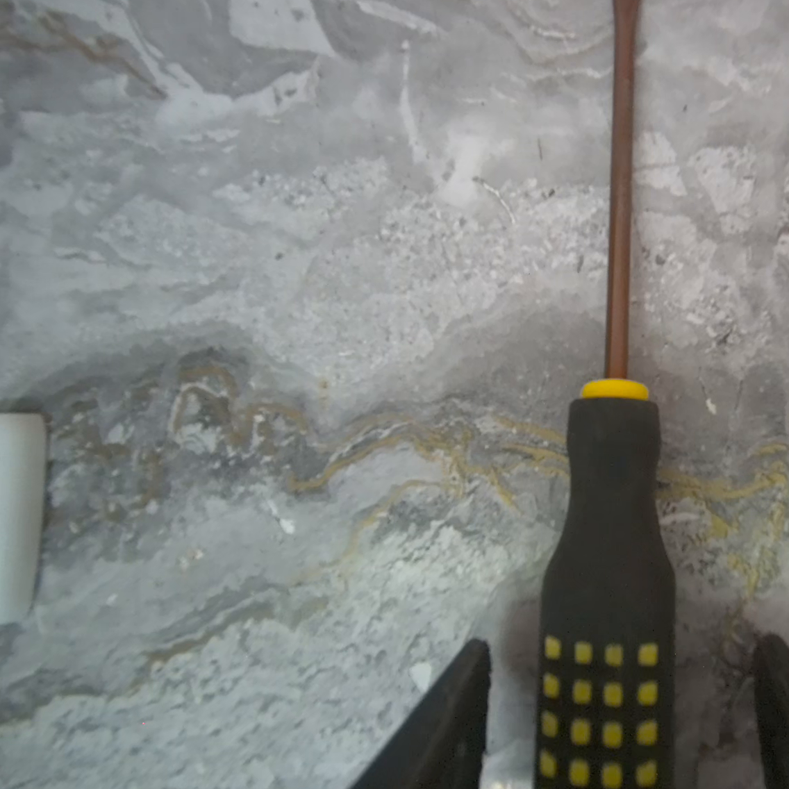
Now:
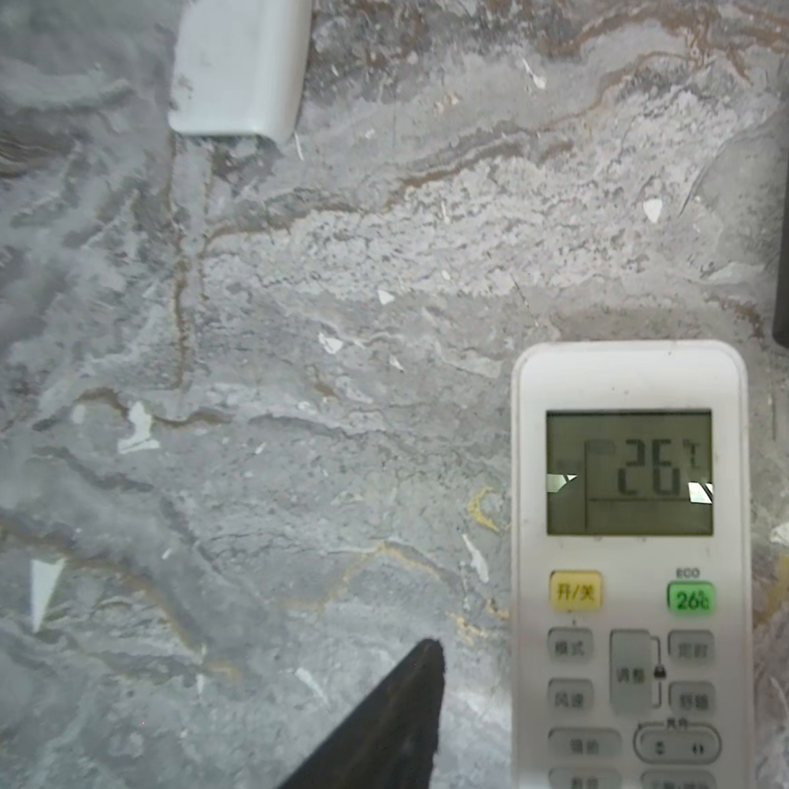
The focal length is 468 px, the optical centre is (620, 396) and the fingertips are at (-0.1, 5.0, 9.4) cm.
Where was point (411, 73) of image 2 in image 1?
[151, 525]
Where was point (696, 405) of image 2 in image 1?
out of view
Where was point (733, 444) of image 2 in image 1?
out of view
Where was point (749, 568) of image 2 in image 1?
out of view
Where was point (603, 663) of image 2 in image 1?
out of view
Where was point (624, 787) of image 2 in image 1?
out of view
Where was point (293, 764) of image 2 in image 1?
out of view
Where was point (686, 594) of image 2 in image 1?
out of view
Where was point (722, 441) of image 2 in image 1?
out of view
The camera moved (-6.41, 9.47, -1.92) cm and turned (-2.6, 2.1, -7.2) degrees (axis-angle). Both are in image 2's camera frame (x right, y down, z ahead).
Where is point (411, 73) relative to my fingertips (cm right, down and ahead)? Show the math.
Match in image 1: (151, 525)
Lens distortion: small
With the camera's turn undone = (151, 525) rotated by (2.6, -2.1, 7.2) degrees = (108, 445)
Disparity in y = 445 - 73 = 372 px
Pixels from centre = 445 - 396 = 49 px
Depth = (focal length · move down - pixels from centre · move ahead) / disparity = (468 · 9.47 - 49 · (-1.92)) / 372 = (4431.96 - (-94.08)) / 372 = 4526.04 / 372 = 12.2 cm
Right of the camera ≈ -5.4 cm
Down from the camera ≈ -7.9 cm
Offset = (right, down, depth) - fingertips = (-5.4, -7.9, 12.2) - (-0.1, 5.0, 9.4) = (-5.3, -12.9, 2.8) cm
Is that point where the fingertips would close? no
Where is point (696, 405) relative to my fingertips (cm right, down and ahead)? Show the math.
Match in image 1: out of view, so can't triangulate
Depth by eye ≈ 10.6 cm
Right of the camera = (x - centre x) · depth / focal length = (696 - 620) · 10.6 / 468 = 1.7 cm
Down from the camera = (y - centre y) · depth / focal length = (405 - 396) · 10.6 / 468 = 0.2 cm
Offset = (right, down, depth) - fingertips = (1.7, 0.2, 10.6) - (-0.1, 5.0, 9.4) = (1.8, -4.8, 1.2) cm
Is that point where the fingertips would close? no
